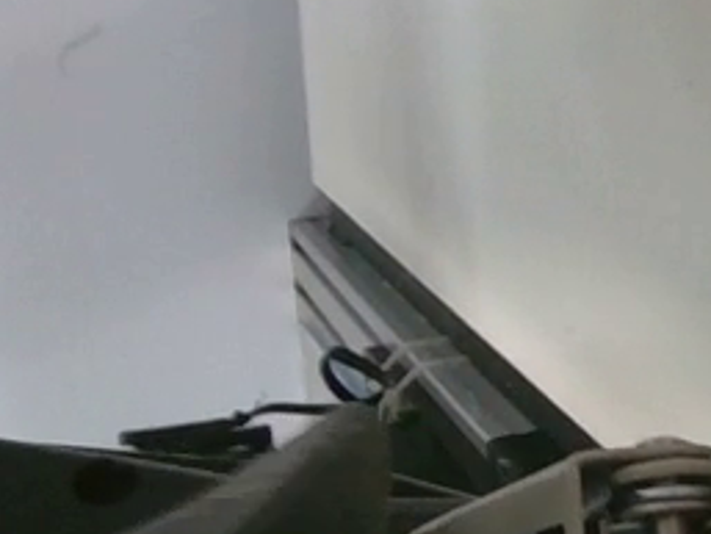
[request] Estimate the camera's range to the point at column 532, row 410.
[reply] Estimated at 441 mm.
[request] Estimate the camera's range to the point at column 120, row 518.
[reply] Estimated at 201 mm.
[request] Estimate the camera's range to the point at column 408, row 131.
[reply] Estimated at 536 mm.
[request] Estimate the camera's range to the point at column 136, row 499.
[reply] Estimated at 202 mm.
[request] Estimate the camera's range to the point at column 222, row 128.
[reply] Estimated at 786 mm.
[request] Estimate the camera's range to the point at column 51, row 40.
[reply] Estimated at 752 mm.
